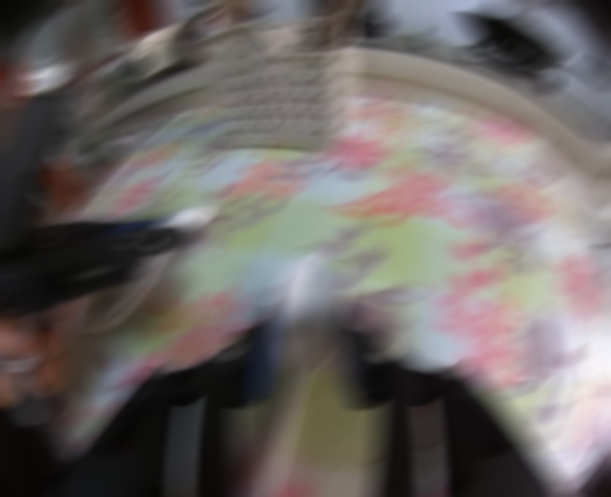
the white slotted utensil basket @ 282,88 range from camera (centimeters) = 18.5
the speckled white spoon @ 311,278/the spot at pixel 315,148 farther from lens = spot at pixel 315,148
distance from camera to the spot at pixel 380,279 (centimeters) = 14.2
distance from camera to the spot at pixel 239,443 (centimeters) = 9.3
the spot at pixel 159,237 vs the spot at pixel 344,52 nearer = spot at pixel 159,237
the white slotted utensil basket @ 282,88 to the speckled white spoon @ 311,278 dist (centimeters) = 18.1
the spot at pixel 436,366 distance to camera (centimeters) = 10.6
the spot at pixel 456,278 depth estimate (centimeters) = 13.5
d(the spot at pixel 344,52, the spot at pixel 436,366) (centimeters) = 25.9
